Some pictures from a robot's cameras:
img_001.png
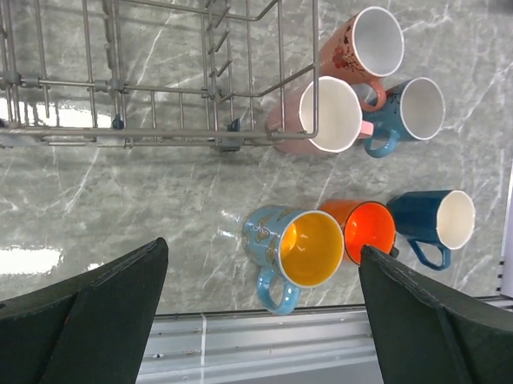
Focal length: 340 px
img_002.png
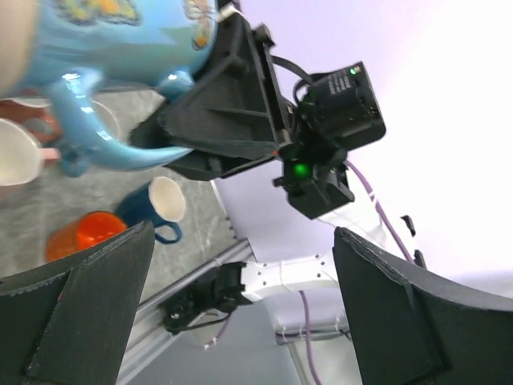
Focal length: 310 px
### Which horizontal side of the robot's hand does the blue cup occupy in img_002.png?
Left

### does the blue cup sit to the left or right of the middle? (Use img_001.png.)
Right

